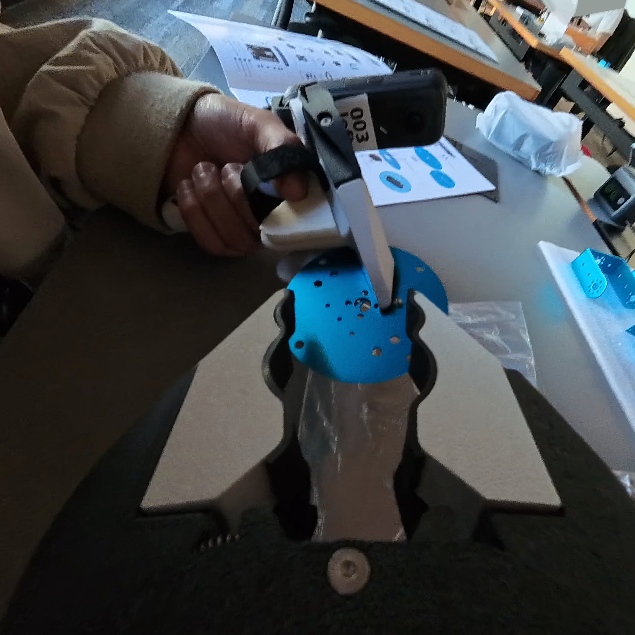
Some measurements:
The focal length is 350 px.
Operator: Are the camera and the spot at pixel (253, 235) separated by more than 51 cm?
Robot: No.
